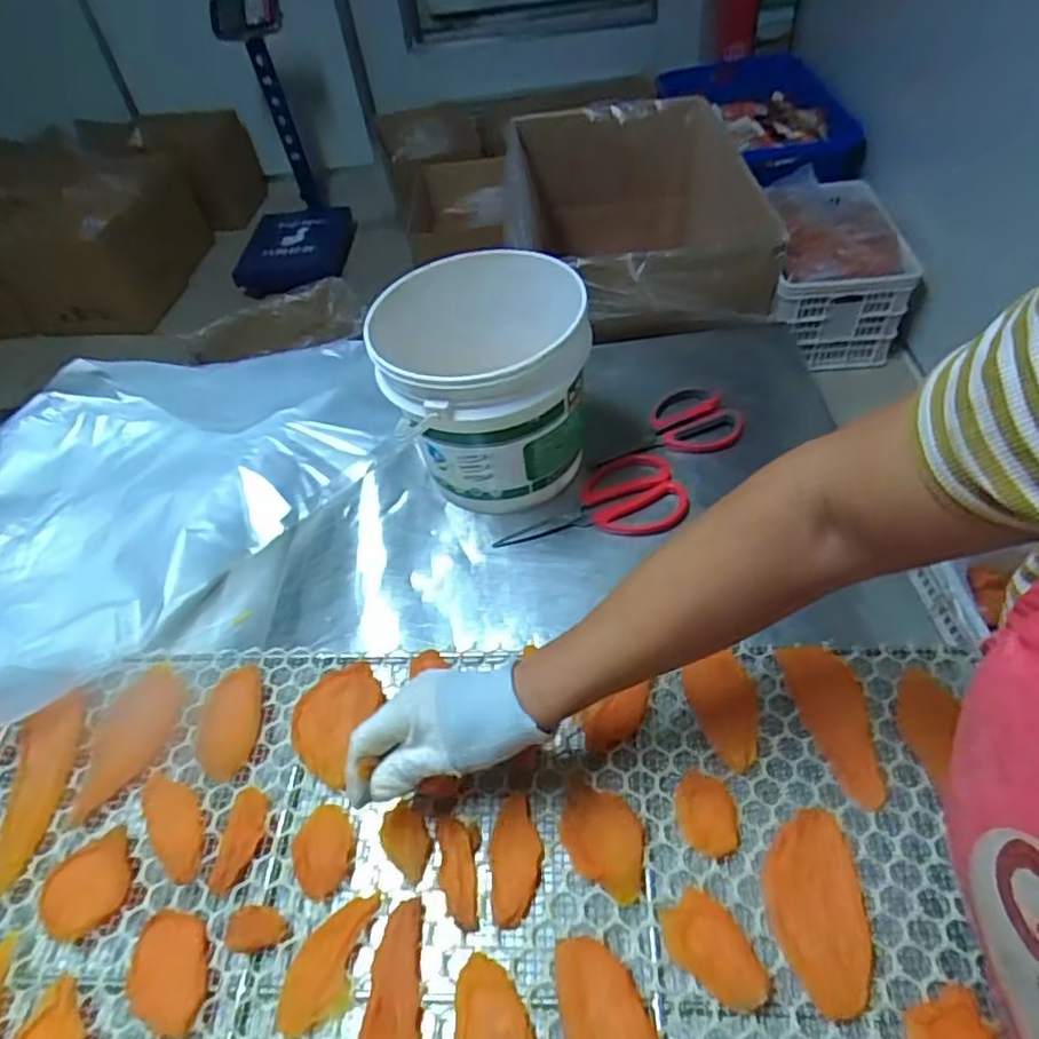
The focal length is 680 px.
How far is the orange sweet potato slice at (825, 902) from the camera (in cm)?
43.3
